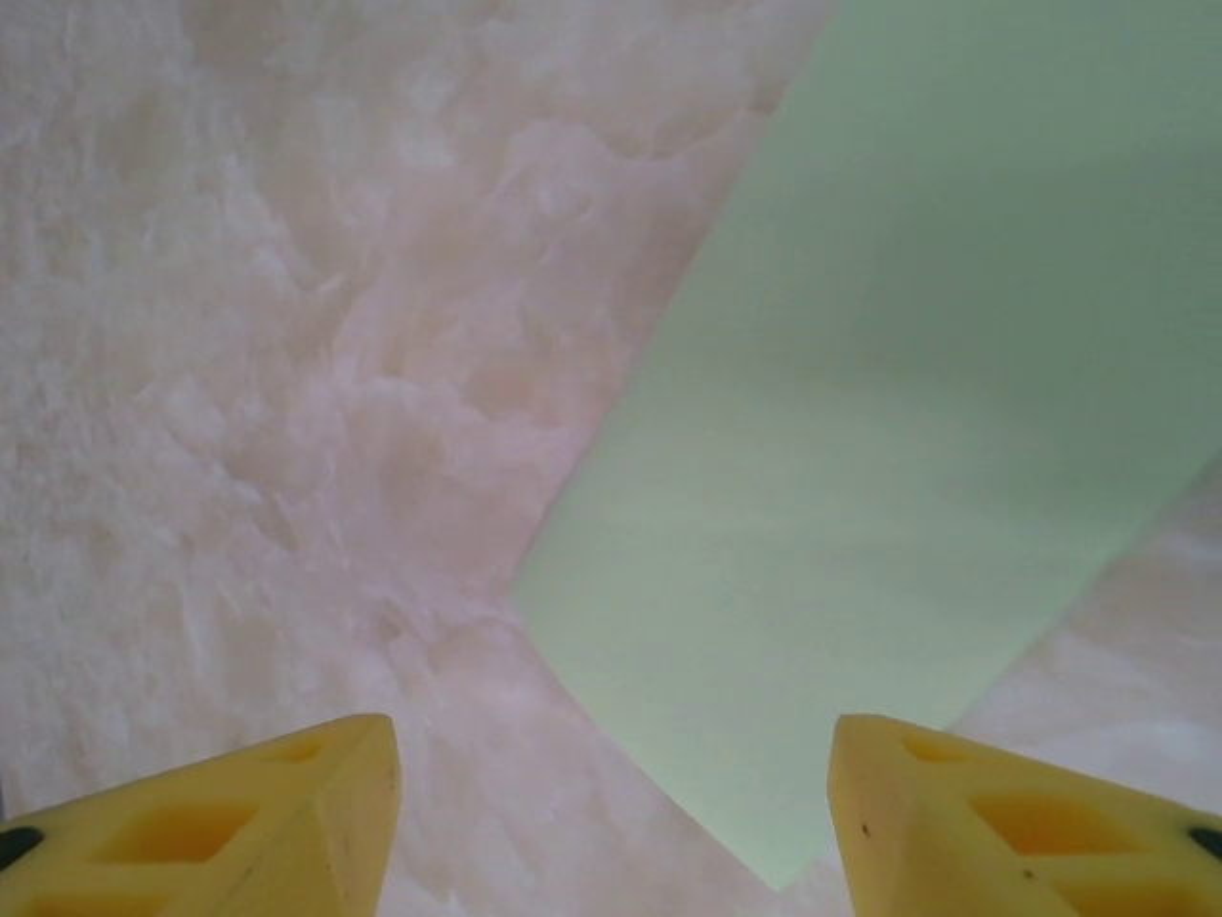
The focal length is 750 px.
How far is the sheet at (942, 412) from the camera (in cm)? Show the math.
Real size ≈ 9.5 cm
Edges: (692, 271), (1142, 525)
Size in pixels = sqrt((1142 - 692)^2 + (525 - 271)^2) = 517 px
Depth = focal length * real size / size in pixels = 750 * 9.5 / 517 = 13.8 cm
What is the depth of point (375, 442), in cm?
22.3
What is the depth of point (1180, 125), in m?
0.115
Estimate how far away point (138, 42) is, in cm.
27.6
